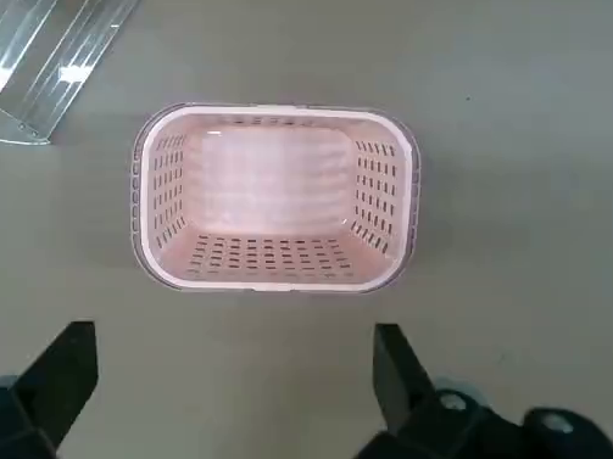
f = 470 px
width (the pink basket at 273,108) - 200 mm
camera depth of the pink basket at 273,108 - 491 mm
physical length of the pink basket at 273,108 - 301 mm
